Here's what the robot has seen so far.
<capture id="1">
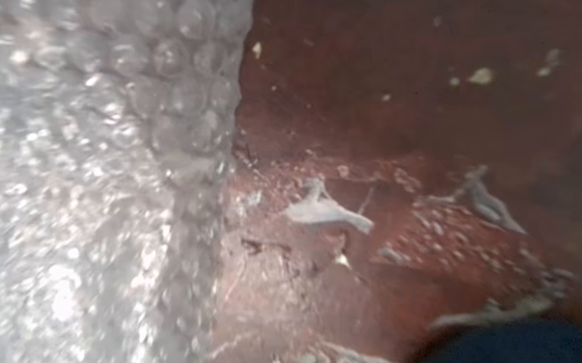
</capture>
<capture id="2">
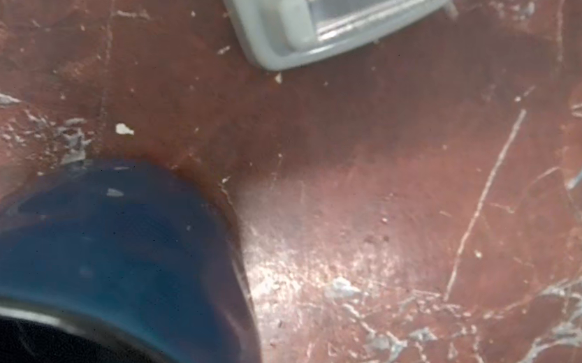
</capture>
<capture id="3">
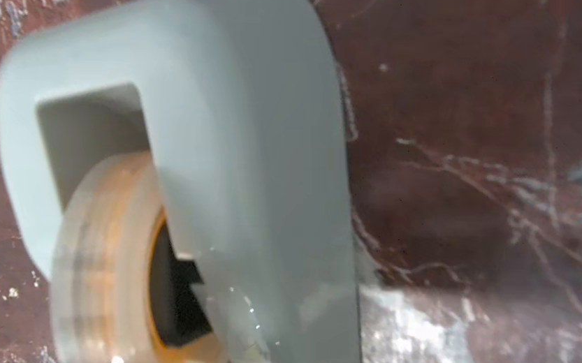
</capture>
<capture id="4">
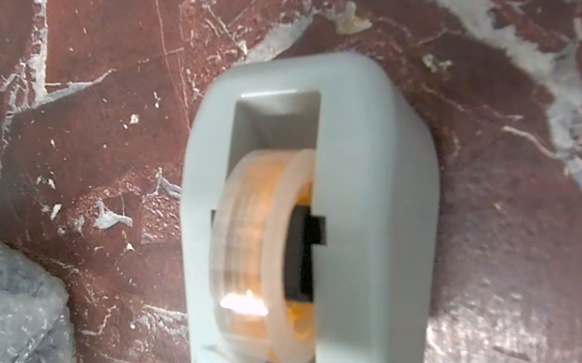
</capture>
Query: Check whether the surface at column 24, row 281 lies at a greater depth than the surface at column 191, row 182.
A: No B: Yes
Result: B
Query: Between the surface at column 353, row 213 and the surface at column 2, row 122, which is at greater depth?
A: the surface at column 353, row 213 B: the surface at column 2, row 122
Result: B
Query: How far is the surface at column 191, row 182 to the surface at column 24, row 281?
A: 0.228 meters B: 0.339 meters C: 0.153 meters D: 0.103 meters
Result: C
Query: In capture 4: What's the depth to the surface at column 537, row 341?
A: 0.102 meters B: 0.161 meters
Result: B
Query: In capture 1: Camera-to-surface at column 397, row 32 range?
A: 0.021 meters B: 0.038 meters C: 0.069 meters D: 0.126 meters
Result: D
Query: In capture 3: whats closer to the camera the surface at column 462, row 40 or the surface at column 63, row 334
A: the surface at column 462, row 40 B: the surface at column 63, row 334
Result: B
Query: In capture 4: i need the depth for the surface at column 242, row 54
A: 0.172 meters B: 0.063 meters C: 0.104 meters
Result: A
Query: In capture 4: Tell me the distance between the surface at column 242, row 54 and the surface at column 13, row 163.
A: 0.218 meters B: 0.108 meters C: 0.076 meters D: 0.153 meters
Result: D
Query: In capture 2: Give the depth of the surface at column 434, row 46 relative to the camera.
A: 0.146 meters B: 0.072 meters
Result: A
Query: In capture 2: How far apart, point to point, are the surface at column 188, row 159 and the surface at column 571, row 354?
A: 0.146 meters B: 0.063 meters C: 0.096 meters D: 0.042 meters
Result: A
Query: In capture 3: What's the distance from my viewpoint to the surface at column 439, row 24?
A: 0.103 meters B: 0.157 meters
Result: A
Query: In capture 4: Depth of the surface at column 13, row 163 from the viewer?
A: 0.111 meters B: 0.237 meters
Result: B
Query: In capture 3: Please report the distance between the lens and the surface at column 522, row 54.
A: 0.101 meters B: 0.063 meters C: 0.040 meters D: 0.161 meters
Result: A
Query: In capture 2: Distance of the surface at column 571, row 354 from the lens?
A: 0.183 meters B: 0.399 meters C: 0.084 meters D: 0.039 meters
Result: A
